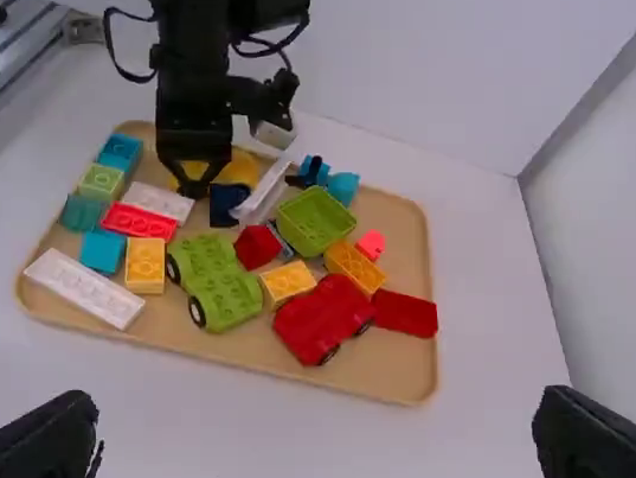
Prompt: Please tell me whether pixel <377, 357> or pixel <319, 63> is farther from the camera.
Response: It's pixel <319, 63>.

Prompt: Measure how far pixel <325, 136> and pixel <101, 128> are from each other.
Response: I get 28.2 centimetres.

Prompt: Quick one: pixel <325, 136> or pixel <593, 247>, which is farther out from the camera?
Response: That would be pixel <325, 136>.

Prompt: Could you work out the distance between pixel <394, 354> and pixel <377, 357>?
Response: Close to 2.0 centimetres.

